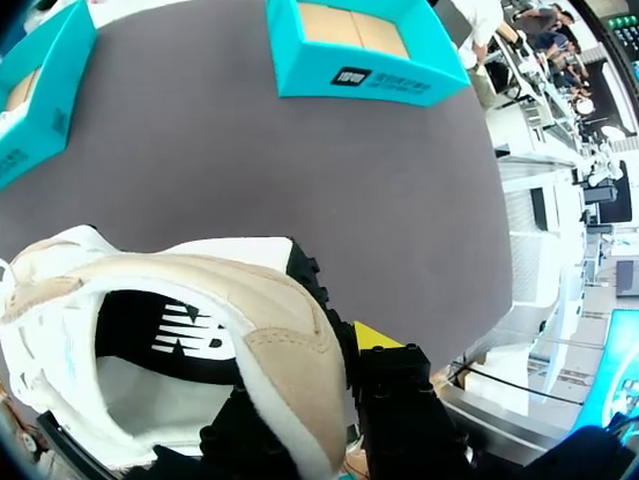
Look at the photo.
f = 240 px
1. Is the empty teal box at (x=376, y=79) at less than 30 in from the camera? Write 1 for yes and 0 for no.
1
2. Compute the depth of the surface at (x=462, y=130) in camera coordinates. (in inches) Just the number.
21
3. Range to the surface at (x=213, y=154)? (in inches) Just the number.
13
4. Taking 8.6 in as the threshold, is the surface at (x=155, y=240) beyond it from the camera? Write 1 for yes and 0 for no.
1
5. the depth at the surface at (x=295, y=216)? (in inches) Just the number.
15
6. the depth at the surface at (x=160, y=122)? (in inches) Just the number.
11
7. For this image, determine the depth of the surface at (x=282, y=39). (in inches) Just the number.
11
8. What is the distance between the camera and the surface at (x=515, y=243)? (in inches) Just the number.
71
